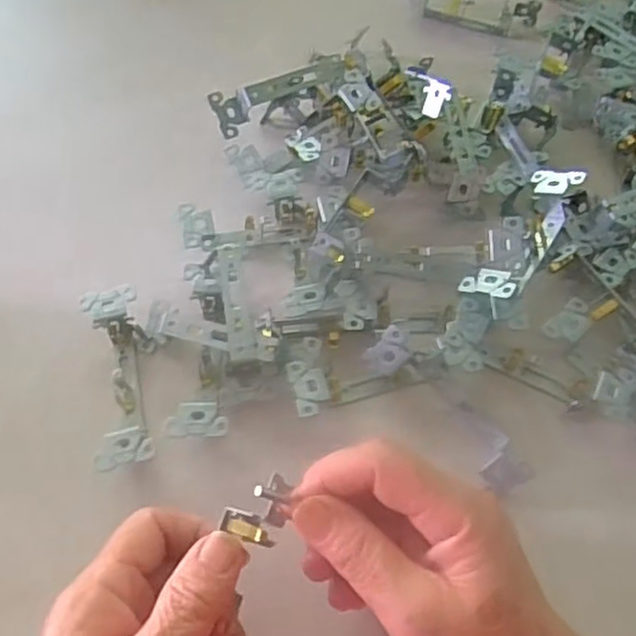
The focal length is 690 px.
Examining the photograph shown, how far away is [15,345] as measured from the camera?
1.359ft

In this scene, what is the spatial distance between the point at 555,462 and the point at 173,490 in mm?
212

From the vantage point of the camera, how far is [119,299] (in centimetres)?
39.5

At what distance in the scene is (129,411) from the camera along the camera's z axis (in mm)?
387

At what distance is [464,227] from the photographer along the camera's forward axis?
1.472 ft

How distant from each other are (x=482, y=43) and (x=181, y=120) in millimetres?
242

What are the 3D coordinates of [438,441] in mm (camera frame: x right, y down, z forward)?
(67, 69, 383)

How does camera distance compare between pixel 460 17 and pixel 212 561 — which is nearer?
pixel 212 561

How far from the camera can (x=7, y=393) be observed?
40.3cm

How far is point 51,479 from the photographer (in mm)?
384

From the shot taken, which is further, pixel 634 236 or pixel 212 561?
pixel 634 236

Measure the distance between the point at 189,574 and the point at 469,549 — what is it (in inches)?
4.41

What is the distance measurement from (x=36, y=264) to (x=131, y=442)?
0.152 metres

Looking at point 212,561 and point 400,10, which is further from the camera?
point 400,10

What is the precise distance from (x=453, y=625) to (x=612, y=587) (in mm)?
140

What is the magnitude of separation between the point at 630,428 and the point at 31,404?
1.121 feet

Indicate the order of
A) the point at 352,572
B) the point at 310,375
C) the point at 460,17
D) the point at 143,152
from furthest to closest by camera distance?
the point at 460,17 > the point at 143,152 > the point at 310,375 > the point at 352,572

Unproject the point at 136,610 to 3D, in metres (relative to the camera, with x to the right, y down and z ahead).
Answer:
(-0.073, 0.118, 0.278)

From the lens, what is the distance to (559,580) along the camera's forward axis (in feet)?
1.170

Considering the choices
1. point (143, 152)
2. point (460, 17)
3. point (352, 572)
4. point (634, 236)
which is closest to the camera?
point (352, 572)

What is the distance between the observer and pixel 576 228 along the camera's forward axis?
42.2cm

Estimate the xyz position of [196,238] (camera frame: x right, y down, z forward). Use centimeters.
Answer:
(-7.2, -4.7, 40.9)

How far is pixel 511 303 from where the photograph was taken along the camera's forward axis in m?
0.402
